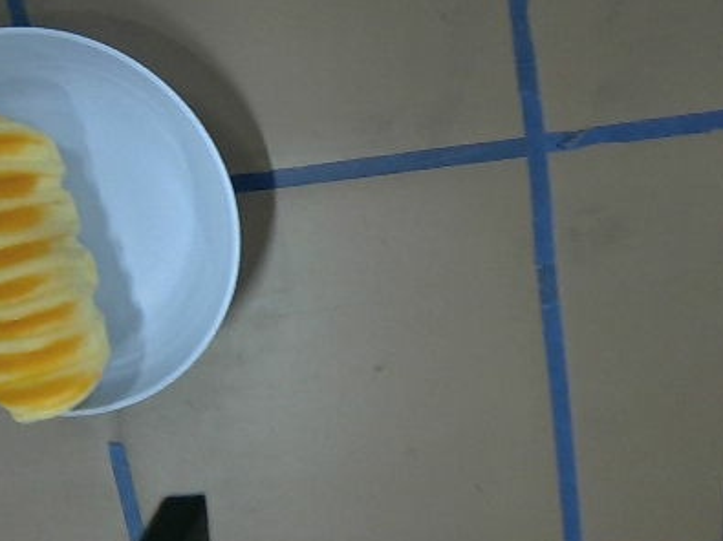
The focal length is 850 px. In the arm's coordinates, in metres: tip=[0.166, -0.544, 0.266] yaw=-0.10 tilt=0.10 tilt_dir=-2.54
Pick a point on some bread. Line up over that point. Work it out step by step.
Bread: at (17, 267)
Spot straight below the gripper: (464, 221)
Gap right in the picture: about -0.213 m
Gap up in the picture: about -0.011 m
Picture right, in the arm's axes = (cos(yaw), sin(yaw)) = (cos(-0.10), sin(-0.10)) = (0.995, -0.100)
Picture up, in the arm's axes = (-sin(yaw), cos(yaw)) = (0.100, 0.995)
Move = gap right * picture right + gap up * picture up = -0.213 * (0.995, -0.100) + (-0.011) * (0.100, 0.995) = (-0.213, 0.010) m
Target = tip + move = (0.166, -0.544) + (-0.213, 0.010) = (-0.047, -0.534) m
Length of the move = sqrt((-0.213)^2 + 0.010^2) = 0.213 m
Lined up to begin with (within 0.02 m)? 0.213 >= 0.02, so no
